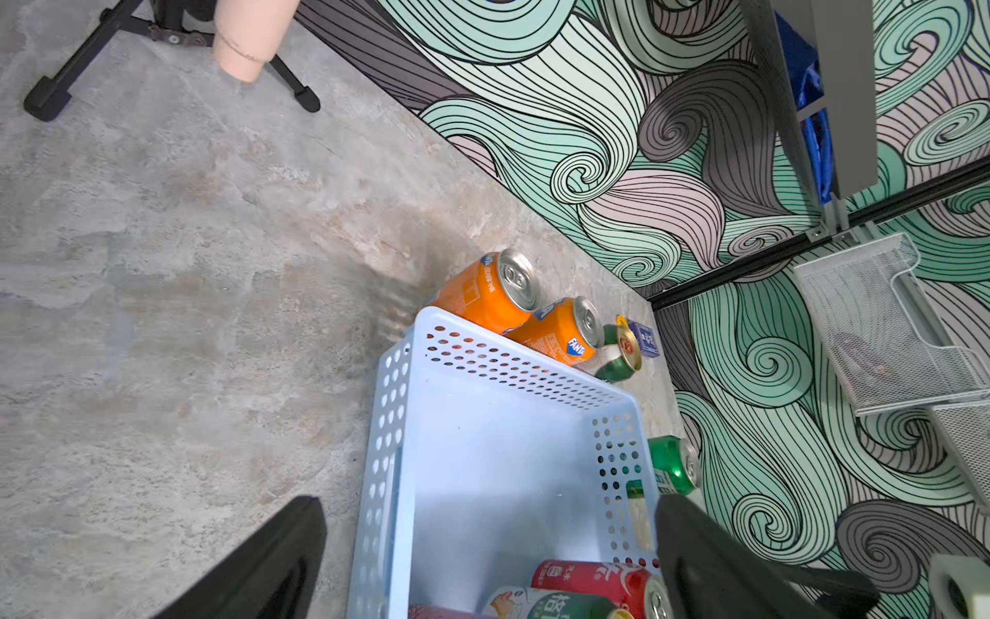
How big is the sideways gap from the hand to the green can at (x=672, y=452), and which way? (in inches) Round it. About 9 inches right, I think.
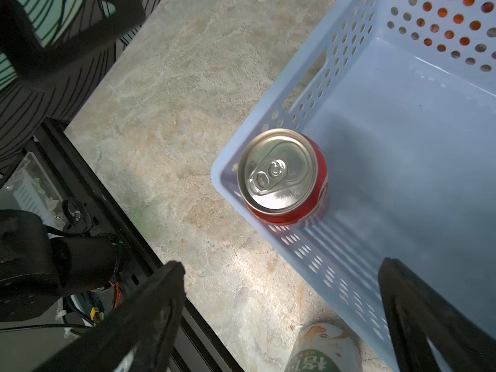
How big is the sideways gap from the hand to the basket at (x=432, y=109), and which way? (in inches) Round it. About 7 inches right, I think.
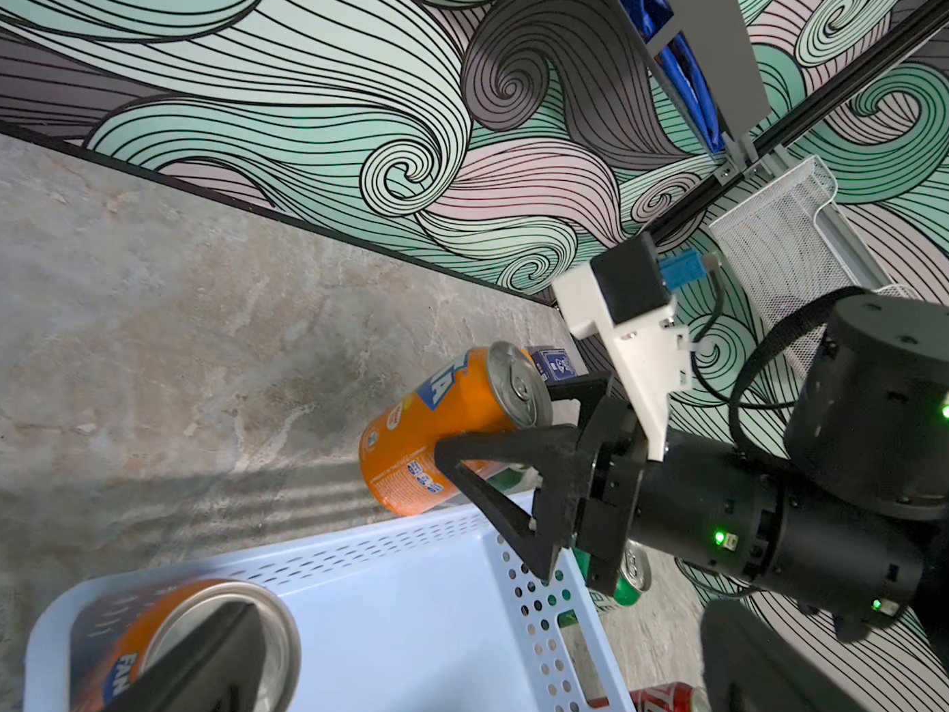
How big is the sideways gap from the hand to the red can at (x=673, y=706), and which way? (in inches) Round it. About 6 inches right, I think.
